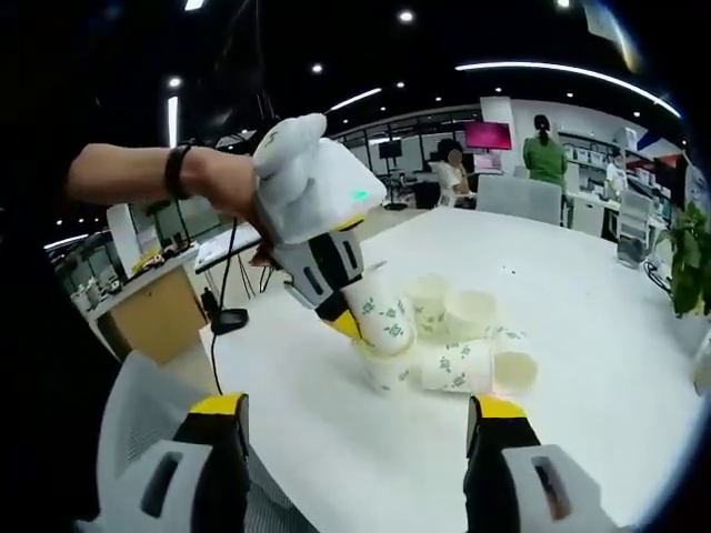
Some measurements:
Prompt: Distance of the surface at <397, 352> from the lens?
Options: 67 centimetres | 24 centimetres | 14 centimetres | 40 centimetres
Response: 24 centimetres

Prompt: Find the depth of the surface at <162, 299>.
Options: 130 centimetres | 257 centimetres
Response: 130 centimetres

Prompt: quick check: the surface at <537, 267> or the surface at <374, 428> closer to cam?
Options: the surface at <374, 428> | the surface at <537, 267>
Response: the surface at <374, 428>

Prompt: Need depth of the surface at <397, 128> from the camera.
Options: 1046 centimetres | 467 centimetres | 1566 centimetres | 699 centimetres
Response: 467 centimetres

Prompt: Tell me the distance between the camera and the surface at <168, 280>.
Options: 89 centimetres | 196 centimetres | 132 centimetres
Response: 132 centimetres

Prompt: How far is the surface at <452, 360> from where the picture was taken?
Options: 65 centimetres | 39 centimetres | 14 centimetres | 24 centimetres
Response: 24 centimetres

